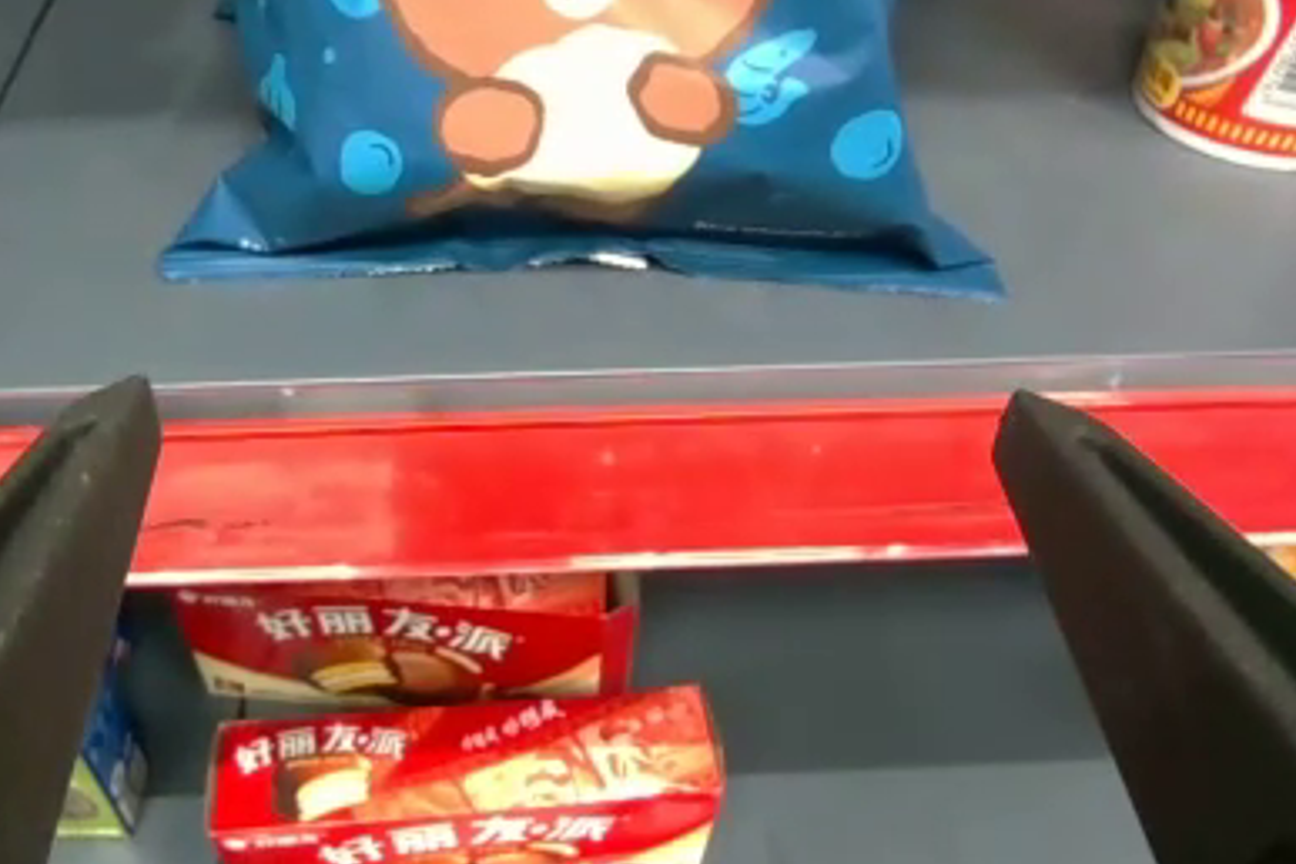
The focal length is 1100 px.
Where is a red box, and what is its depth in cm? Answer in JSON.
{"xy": [390, 815], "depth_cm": 49.4}
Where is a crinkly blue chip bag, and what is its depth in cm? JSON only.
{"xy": [560, 31], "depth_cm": 23.8}
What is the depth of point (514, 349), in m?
0.267
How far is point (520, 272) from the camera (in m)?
0.286
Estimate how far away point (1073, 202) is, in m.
0.307
